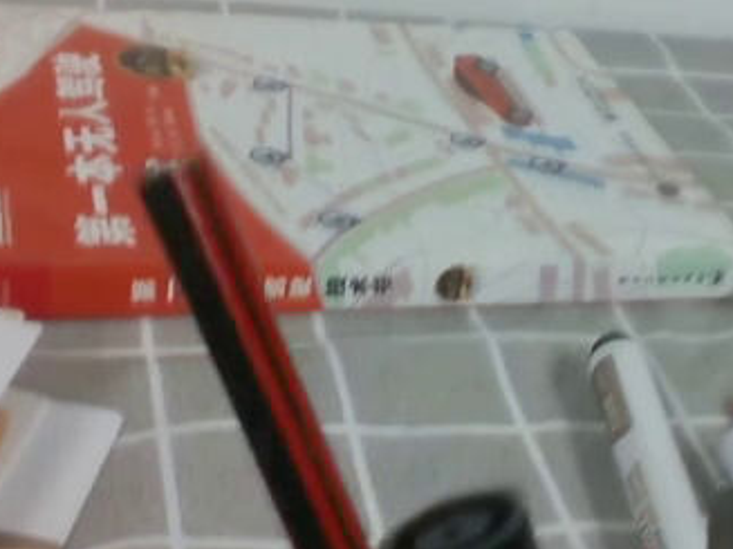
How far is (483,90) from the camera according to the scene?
50.2 centimetres

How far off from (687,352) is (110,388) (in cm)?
16.9

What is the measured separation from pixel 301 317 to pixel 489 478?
3.12 inches

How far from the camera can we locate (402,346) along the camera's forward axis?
1.257ft

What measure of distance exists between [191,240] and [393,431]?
235 mm

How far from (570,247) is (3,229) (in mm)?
164

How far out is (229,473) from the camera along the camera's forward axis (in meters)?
0.327

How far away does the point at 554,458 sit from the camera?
1.152 ft

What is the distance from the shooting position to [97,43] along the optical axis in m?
0.484

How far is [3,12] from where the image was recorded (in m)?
0.494

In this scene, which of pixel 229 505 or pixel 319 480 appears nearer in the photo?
pixel 319 480

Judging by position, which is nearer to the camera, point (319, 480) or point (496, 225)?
point (319, 480)

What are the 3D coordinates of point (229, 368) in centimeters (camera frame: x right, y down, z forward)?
(-1.2, 0.9, 12.6)

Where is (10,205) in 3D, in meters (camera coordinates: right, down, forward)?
(-0.098, -0.019, 0.388)

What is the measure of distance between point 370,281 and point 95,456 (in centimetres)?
10.1

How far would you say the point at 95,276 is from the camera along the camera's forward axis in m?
0.371

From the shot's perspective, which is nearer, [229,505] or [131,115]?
[229,505]

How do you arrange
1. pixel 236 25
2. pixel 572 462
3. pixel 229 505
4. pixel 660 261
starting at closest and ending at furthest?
pixel 229 505, pixel 572 462, pixel 660 261, pixel 236 25

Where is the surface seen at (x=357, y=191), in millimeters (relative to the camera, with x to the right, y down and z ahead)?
(-3, -26, 424)

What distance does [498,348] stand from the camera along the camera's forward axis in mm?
389

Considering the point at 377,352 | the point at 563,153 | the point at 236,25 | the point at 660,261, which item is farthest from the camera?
the point at 236,25

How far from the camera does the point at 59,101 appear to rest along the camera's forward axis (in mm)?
443

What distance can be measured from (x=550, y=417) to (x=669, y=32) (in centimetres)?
31.8
